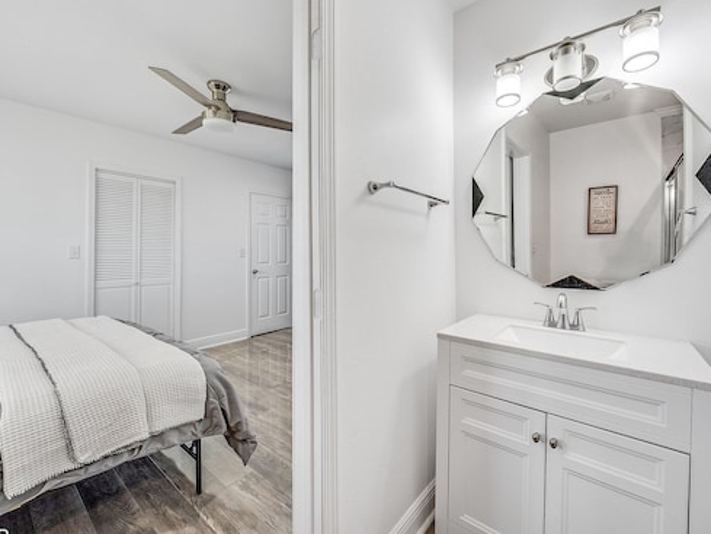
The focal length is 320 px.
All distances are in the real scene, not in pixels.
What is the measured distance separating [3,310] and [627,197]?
4.52 metres

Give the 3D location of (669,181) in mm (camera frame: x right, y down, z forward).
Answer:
(1250, -343, 1205)

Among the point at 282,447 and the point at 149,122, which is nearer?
the point at 282,447

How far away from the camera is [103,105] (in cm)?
295

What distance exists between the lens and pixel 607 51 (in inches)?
50.5

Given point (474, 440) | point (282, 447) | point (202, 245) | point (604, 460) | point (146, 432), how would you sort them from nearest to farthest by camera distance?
point (604, 460) → point (474, 440) → point (146, 432) → point (282, 447) → point (202, 245)

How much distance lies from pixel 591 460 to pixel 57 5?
10.3 feet

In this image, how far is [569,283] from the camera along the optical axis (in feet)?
4.70

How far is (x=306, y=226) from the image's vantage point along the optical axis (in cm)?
101

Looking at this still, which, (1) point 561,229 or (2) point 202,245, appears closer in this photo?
(1) point 561,229

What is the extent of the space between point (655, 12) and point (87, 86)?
3.60 meters

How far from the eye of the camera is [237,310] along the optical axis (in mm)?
4548

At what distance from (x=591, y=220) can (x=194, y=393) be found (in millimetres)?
2050

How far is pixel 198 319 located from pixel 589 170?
13.9 feet

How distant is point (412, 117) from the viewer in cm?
140

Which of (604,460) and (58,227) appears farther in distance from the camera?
(58,227)

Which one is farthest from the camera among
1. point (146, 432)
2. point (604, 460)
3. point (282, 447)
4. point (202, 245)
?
point (202, 245)

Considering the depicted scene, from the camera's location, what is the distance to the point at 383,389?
1.27 m

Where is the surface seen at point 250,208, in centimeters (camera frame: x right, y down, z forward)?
(-147, -84, 462)

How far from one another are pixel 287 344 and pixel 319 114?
12.6 ft

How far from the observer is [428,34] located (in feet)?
4.92

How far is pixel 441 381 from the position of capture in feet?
4.29

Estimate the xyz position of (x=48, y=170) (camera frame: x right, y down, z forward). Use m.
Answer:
(-2.83, -0.90, 3.08)
